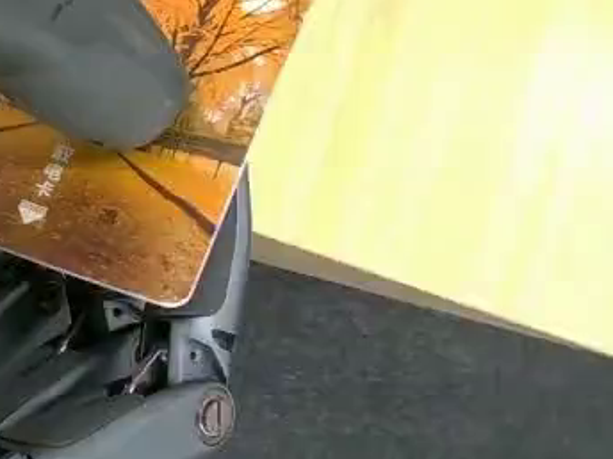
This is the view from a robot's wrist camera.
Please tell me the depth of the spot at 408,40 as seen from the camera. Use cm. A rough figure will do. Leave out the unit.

37

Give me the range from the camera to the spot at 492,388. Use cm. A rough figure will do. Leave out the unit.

170

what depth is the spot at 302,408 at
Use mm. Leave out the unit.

1389

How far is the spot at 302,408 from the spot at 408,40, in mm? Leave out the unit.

1100

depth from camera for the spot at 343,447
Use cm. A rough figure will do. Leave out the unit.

146

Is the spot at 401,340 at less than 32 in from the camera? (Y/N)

N

